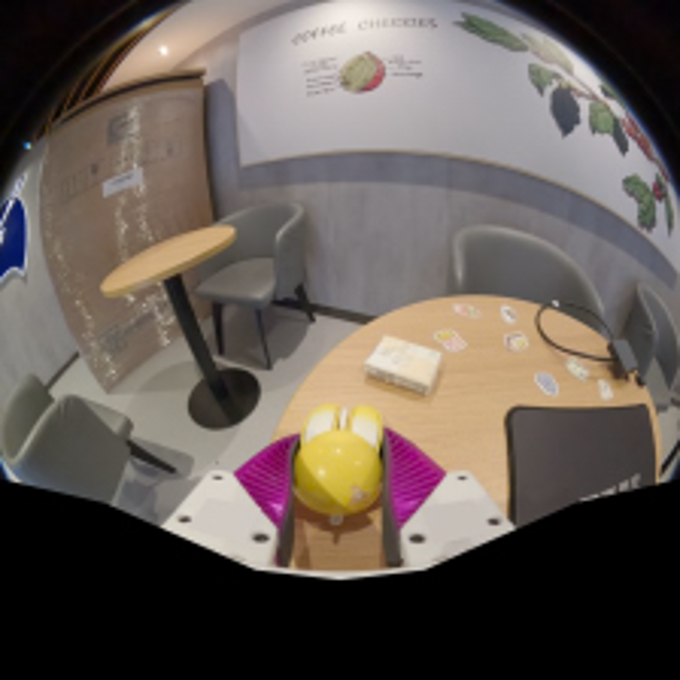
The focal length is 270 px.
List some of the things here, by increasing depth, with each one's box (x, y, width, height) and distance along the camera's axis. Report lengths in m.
small colorful sticker: [534, 373, 25, 25], 0.231 m
small colorful sticker: [504, 331, 24, 21], 0.289 m
small colorful sticker: [434, 328, 34, 24], 0.301 m
small colorful sticker: [501, 307, 18, 18], 0.338 m
gray leather chair: [449, 225, 155, 106], 0.862 m
gray leather chair: [194, 203, 122, 164], 1.522 m

